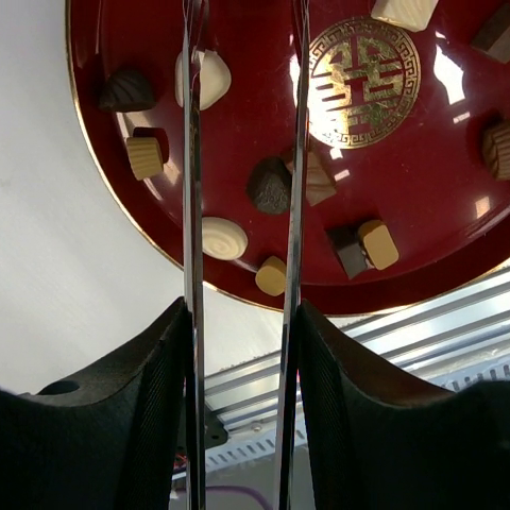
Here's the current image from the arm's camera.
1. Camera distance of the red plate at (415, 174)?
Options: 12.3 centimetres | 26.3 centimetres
26.3 centimetres
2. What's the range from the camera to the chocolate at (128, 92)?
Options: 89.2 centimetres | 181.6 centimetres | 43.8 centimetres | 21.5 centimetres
21.5 centimetres
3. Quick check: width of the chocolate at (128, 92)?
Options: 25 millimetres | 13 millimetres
25 millimetres
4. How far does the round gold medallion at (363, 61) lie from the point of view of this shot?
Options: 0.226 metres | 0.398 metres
0.226 metres
